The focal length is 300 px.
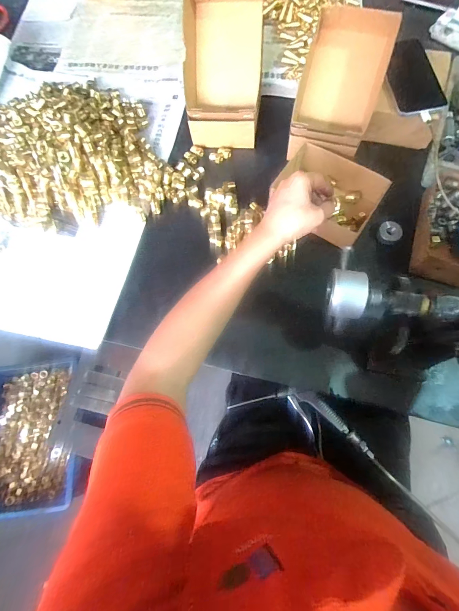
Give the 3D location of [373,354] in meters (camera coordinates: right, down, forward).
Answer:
(0.209, 0.071, 0.434)

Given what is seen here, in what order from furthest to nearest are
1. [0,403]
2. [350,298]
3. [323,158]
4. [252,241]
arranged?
[0,403] → [323,158] → [252,241] → [350,298]

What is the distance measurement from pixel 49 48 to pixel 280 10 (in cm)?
53.1

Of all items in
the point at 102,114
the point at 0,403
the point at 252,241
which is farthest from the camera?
the point at 0,403

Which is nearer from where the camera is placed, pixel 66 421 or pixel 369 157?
pixel 369 157

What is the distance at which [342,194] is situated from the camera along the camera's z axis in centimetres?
52.5

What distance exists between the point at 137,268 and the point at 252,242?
22.0 cm

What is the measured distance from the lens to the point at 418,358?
431 millimetres

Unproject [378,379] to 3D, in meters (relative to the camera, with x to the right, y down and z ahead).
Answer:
(0.214, 0.107, 0.430)

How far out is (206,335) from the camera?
0.312m

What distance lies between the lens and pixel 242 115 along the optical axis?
0.523 m

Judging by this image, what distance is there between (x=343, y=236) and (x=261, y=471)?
0.385 meters

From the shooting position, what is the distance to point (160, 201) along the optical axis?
0.530 metres

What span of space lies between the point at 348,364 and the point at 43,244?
53.2 centimetres

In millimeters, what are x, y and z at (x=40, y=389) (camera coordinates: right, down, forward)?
(-606, 268, 957)

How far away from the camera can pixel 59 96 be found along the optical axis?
0.601m

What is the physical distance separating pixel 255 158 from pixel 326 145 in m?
0.129

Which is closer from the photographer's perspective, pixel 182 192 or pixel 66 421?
pixel 182 192

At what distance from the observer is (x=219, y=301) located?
0.322 meters

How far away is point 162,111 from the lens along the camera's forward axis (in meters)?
0.613

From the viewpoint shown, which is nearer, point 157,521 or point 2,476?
point 157,521

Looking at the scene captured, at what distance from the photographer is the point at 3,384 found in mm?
989

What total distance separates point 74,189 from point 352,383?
555 millimetres
